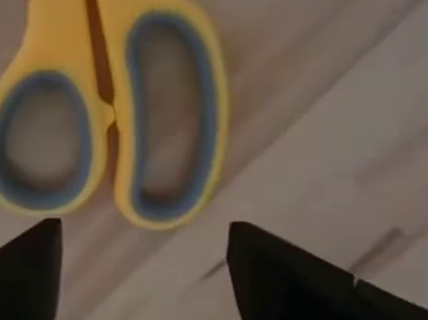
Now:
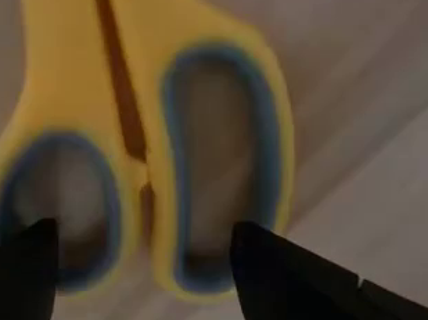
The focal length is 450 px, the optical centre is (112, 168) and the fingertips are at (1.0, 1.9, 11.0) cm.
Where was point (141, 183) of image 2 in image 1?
[109, 121]
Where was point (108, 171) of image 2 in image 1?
[83, 108]
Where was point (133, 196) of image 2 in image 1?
[102, 130]
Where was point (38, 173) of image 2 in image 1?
[28, 112]
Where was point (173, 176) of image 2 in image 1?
[133, 116]
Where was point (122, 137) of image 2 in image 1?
[96, 86]
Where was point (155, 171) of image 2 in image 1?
[120, 112]
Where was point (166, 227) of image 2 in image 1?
[126, 161]
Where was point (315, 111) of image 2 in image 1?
[247, 84]
